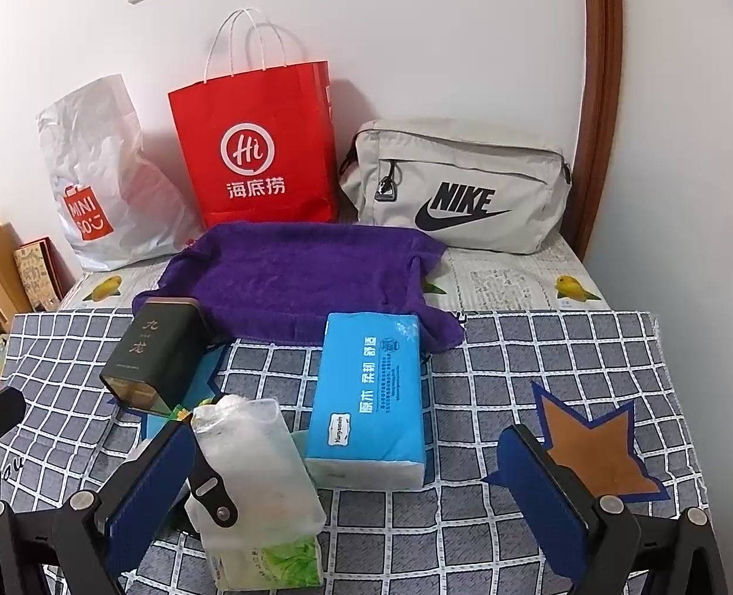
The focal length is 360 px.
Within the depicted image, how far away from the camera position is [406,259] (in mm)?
482

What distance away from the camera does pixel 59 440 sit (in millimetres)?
276

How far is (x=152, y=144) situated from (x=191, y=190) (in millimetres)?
149

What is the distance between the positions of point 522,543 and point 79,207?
0.697 m

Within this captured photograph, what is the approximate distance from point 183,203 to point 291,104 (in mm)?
259

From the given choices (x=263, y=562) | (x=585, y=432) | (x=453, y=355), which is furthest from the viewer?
(x=453, y=355)

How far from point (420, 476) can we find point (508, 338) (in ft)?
0.658

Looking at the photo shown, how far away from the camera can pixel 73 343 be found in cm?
38.8

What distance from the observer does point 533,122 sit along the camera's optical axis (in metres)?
0.577

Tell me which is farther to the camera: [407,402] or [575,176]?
[575,176]

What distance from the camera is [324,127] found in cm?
49.8

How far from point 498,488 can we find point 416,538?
0.080 m

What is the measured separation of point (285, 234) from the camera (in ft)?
1.787

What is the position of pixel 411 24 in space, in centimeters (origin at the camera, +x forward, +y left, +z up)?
(47.6, -8.2, 46.1)

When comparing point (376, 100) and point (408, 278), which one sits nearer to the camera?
point (408, 278)

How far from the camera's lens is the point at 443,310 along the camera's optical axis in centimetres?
39.9

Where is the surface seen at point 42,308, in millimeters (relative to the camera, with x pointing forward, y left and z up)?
(597, 764, -10)

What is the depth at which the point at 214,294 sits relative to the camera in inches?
18.14

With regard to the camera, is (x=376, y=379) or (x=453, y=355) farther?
(x=453, y=355)

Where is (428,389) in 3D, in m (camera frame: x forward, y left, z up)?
(0.341, -0.062, -0.089)

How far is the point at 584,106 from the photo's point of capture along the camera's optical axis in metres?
0.536

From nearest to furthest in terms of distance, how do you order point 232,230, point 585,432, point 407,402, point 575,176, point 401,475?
point 401,475 < point 407,402 < point 585,432 < point 232,230 < point 575,176

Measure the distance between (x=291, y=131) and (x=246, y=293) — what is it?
0.789 ft
